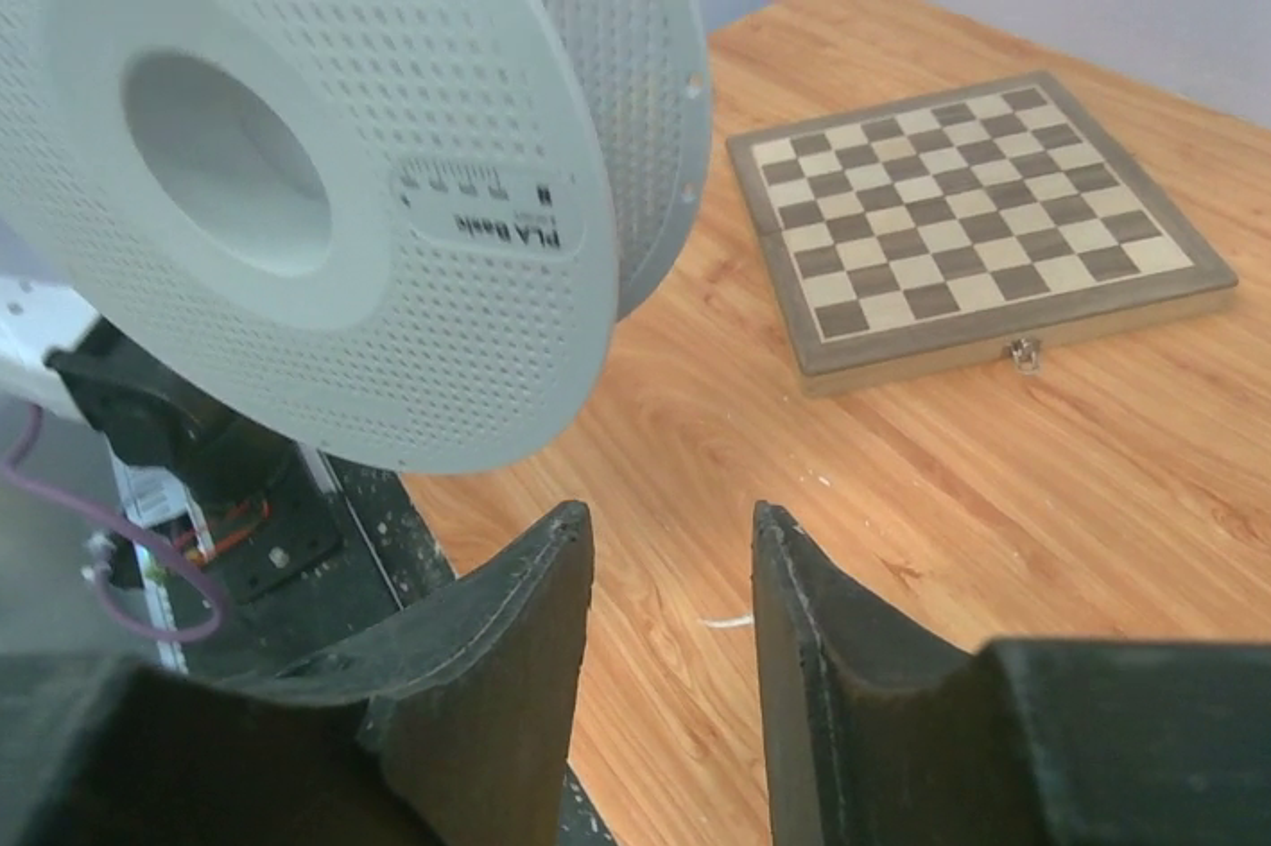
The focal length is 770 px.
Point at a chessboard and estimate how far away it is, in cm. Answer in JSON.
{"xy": [974, 237], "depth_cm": 54.7}
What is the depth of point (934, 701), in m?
0.04
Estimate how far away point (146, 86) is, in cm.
17.0
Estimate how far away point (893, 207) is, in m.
0.58
